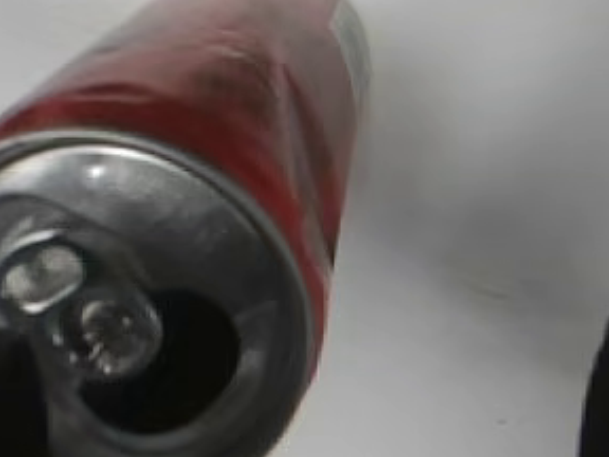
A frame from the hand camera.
camera to the surface at (434, 115) distance pls
A rough figure will do. -> About 0.27 metres from the camera.
what is distance of the surface at (341, 305) to the camera
A rough figure will do. -> Approximately 0.29 metres.
Which is further into the scene, the surface at (328, 422) or the surface at (601, 451)? -> The surface at (328, 422).
Which one is more distant from the lens: the surface at (292, 24) or the surface at (493, 341)? -> The surface at (493, 341) lies farther out.
Find the distance between the surface at (292, 24) and the surface at (20, 34). A rough figure will do. -> About 0.10 metres apart.
how far is the surface at (493, 341) from the surface at (328, 422) in real life
A rough figure will do. -> The distance is about 0.05 metres.
